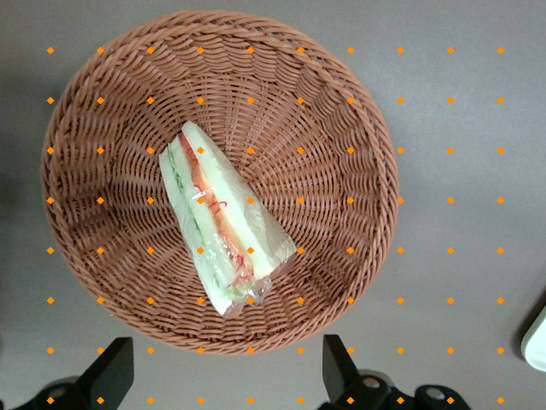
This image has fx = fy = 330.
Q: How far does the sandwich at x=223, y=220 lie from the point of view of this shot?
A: 22.7 centimetres.
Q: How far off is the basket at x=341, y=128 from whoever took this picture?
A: 27.3 centimetres.
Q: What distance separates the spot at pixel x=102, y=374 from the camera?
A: 11.0 centimetres.
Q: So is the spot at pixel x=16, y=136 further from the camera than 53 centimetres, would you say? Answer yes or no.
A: No.
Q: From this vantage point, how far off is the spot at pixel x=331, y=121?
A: 27.7 centimetres.
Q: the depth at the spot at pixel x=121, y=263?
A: 31.8 centimetres.
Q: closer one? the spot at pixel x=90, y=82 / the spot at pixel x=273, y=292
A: The spot at pixel x=90, y=82.
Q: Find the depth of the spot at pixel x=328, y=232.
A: 32.3 centimetres.
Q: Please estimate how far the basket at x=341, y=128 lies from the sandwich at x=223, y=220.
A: 12.5 centimetres.
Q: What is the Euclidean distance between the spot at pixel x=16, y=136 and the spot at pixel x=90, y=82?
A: 12.9 centimetres.
